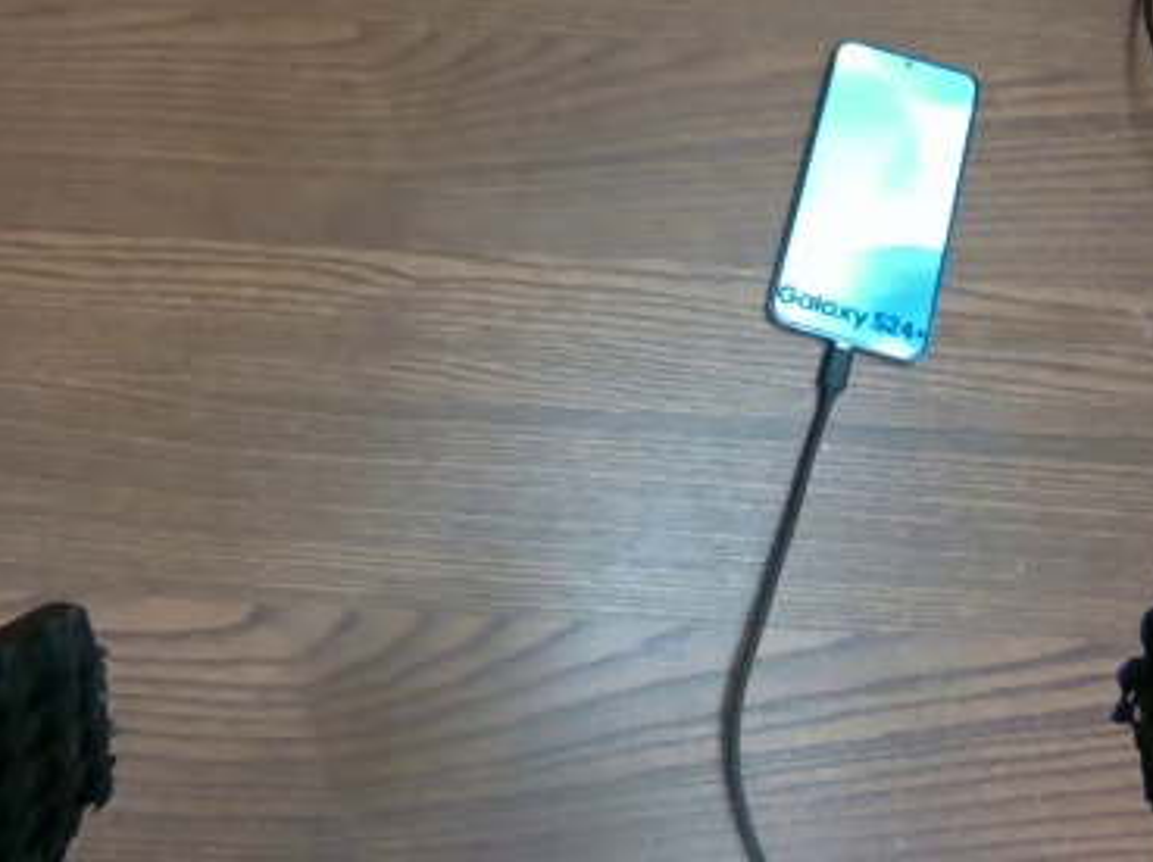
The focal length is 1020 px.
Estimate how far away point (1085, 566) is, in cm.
44.8
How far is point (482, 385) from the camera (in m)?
0.459
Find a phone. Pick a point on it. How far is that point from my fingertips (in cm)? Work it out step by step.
Where the fingertips would meet: pixel (582, 660), depth: about 9.5 cm
Phone: pixel (857, 282), depth: about 47.6 cm
Forward = object depth - fingertip depth = 47.6 - 9.5 = 38.1 cm
Right of the fingertips: about 12.5 cm
Down from the fingertips: about -4.3 cm
Total distance = sqrt(forward^2 + right^2 + down^2) = sqrt(38.1^2 + 12.5^2 + (-4.3)^2) = 40.3 cm
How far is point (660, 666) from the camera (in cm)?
42.6
